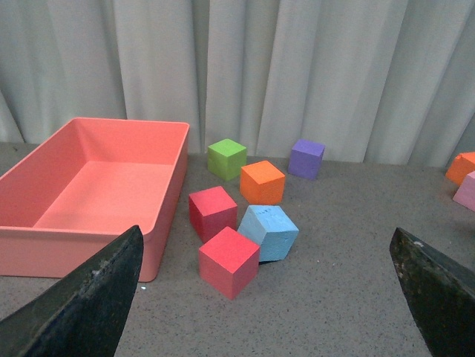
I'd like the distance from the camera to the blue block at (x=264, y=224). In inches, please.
16.4in
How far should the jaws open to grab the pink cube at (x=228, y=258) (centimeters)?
8.2cm
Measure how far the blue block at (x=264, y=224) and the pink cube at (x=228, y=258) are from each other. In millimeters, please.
73mm
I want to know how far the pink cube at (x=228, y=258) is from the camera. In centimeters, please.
37.8cm
